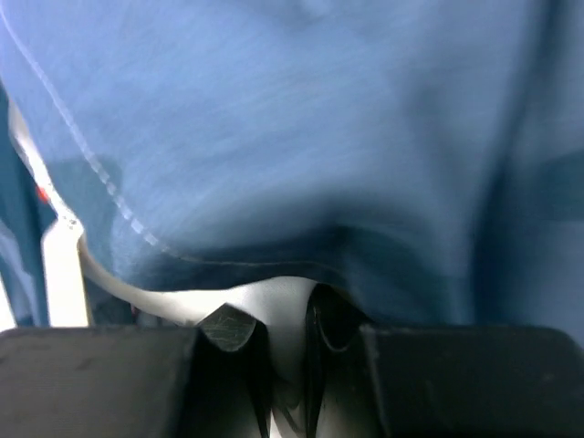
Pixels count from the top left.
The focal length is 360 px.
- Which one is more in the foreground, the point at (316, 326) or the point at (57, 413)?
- the point at (57, 413)
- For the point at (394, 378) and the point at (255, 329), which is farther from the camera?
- the point at (255, 329)
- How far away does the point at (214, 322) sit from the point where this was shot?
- 3.3 inches
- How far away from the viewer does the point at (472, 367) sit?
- 1.2 inches
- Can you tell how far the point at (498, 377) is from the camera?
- 1.2 inches
